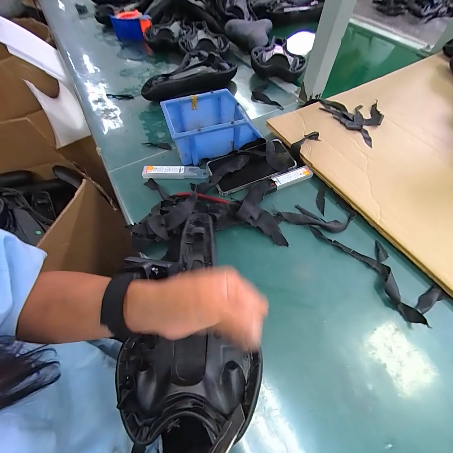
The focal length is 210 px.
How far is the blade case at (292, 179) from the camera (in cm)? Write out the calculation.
Edge pixels: (274, 183), (311, 170)
Actual size ≈ 7.5 cm
Apparent size = √((311 - 274)² + (183 - 170)²) = 39 px
Distance from the camera = focal length × actual size / apparent size = 210 × 7.5 / 39 = 40.4 cm
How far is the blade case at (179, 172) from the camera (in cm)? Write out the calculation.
Edge pixels: (141, 172), (208, 172)
Actual size ≈ 13.1 cm
Apparent size = 208 - 141 = 67 px
Distance from the camera = focal length × actual size / apparent size = 210 × 13.1 / 67 = 41.1 cm
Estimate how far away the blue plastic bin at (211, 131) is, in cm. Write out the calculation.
Edge pixels: (171, 138), (245, 111)
Actual size ≈ 16.2 cm
Apparent size = √((245 - 171)² + (138 - 111)²) = 79 px
Distance from the camera = focal length × actual size / apparent size = 210 × 16.2 / 79 = 43.1 cm
